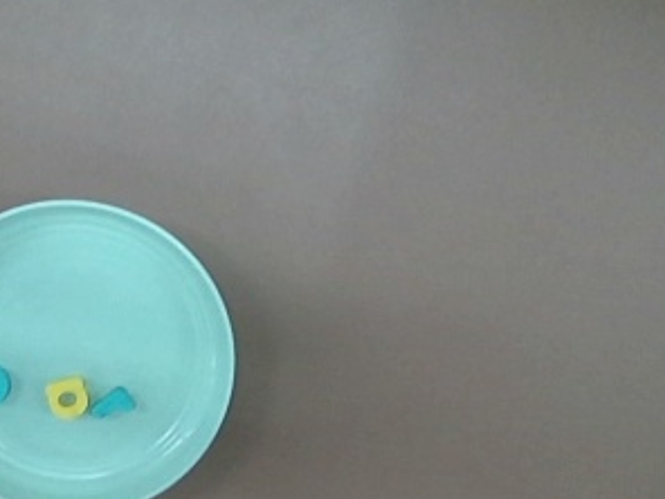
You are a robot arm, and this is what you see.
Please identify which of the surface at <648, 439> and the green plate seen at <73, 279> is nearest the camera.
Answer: green plate seen at <73, 279>
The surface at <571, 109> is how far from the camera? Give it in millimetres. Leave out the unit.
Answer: 571
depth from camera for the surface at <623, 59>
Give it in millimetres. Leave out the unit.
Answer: 573
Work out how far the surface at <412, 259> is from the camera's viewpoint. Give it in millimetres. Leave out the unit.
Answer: 565
